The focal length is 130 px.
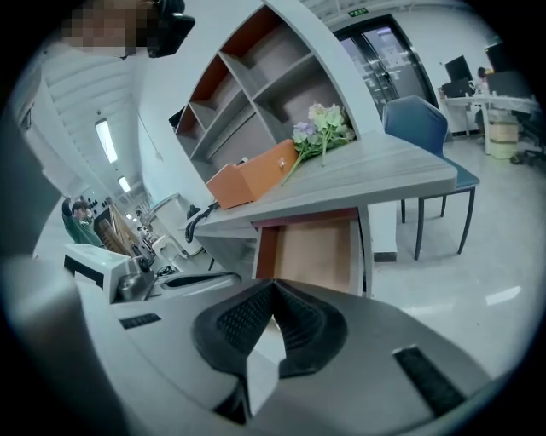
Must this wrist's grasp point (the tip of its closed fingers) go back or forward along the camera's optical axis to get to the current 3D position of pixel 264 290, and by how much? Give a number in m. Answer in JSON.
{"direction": "back", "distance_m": 0.019}

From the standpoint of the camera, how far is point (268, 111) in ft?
1.352

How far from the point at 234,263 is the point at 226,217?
31.37 inches

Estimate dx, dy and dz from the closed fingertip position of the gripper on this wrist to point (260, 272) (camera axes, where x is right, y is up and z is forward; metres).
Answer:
(-0.021, -0.074, 0.152)

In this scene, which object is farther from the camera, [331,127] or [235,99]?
[235,99]

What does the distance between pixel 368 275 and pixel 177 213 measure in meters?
1.811

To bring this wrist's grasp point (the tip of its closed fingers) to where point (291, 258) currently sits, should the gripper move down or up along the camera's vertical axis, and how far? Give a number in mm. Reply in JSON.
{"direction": "down", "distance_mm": 46}

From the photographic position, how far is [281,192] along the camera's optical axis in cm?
20.3

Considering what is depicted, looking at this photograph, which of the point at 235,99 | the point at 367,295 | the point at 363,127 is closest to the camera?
the point at 367,295

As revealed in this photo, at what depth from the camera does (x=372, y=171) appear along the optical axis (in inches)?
4.27

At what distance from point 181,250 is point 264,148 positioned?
174.6 cm

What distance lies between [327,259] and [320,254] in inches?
0.66

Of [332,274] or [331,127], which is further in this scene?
[331,127]

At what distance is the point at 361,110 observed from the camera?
0.314m

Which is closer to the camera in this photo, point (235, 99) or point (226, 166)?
point (226, 166)

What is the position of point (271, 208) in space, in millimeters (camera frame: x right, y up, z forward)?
(-3, 7, 161)

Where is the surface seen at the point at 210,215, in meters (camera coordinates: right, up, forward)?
(-0.198, -0.007, 0.375)

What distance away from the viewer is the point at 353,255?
0.480 ft

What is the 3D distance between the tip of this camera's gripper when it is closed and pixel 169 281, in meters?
0.127

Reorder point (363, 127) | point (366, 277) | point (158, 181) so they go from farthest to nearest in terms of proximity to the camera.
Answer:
point (158, 181) → point (363, 127) → point (366, 277)

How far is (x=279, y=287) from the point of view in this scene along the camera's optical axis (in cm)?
9.2

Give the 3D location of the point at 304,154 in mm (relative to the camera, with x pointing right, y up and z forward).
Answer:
(78, 152, 307)

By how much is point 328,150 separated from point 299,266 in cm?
32.4

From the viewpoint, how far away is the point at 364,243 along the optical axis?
0.162 m

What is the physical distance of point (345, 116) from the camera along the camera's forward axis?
288 mm

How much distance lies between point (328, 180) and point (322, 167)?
7.6 centimetres

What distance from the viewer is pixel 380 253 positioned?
60.9cm
